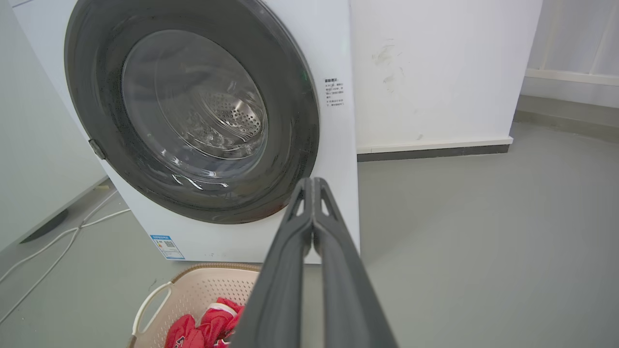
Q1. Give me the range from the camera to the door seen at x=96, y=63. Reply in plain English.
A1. The range from the camera to the door seen at x=96, y=63 is 41.5 cm.

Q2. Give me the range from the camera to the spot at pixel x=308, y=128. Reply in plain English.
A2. The range from the camera to the spot at pixel x=308, y=128 is 40.1 cm.

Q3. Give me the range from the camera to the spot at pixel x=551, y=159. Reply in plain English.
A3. The range from the camera to the spot at pixel x=551, y=159 is 94.0 cm.

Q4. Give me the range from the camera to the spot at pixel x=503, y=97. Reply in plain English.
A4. The range from the camera to the spot at pixel x=503, y=97 is 91.8 cm.

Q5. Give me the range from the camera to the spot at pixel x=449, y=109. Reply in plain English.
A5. The range from the camera to the spot at pixel x=449, y=109 is 96.7 cm.

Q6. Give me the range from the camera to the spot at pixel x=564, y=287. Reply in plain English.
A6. The range from the camera to the spot at pixel x=564, y=287 is 53.7 cm.

